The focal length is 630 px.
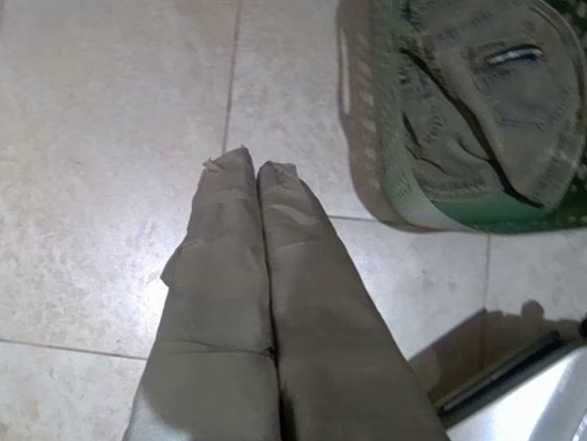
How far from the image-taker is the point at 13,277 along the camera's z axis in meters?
0.785

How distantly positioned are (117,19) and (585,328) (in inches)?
26.00

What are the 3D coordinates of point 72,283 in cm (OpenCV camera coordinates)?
(-28.9, 8.2, 78.7)

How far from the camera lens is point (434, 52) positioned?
0.710 m

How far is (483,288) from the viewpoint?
2.630ft

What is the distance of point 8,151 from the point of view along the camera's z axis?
2.630ft

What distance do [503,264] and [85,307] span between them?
525 millimetres

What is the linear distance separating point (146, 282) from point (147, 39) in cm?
32.7

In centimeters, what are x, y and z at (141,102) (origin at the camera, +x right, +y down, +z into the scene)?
(-20.4, -15.8, 81.3)

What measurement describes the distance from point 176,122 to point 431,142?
319mm

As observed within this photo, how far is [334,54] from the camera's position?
825mm

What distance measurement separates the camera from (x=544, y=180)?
75.9cm

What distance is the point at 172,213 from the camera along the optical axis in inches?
31.44

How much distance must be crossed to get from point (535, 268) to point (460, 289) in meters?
0.092

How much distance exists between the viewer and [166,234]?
0.796 metres

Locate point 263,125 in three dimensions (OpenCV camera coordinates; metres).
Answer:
(-0.041, -0.123, 0.814)

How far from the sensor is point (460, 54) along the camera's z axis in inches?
28.42

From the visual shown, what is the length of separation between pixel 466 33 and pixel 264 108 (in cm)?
25.3
